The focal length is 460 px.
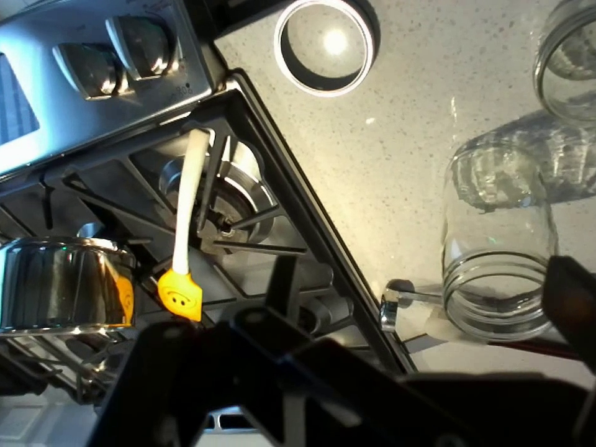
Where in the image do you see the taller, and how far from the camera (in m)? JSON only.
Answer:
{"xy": [498, 230], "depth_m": 0.332}

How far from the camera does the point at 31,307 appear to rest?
0.540m

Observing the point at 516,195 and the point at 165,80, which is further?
the point at 165,80

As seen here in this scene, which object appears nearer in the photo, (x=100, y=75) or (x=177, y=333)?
(x=177, y=333)

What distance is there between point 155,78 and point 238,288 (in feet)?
0.949

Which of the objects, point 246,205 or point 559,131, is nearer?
point 559,131

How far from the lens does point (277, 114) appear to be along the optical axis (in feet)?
1.500

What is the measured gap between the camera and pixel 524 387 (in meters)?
0.090

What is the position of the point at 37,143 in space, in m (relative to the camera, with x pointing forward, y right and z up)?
(0.540, -0.292, 0.090)

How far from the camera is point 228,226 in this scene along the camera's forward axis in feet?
1.974

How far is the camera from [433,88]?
39.6 cm

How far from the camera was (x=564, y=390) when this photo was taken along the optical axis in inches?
3.48

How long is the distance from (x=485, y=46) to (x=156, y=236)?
0.428 m

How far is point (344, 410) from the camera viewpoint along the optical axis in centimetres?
8.0

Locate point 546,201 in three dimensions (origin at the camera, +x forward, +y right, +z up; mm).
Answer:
(419, 238, 21)

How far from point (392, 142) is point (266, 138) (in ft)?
0.411

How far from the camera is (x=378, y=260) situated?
0.560 m

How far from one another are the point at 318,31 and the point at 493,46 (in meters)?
0.146
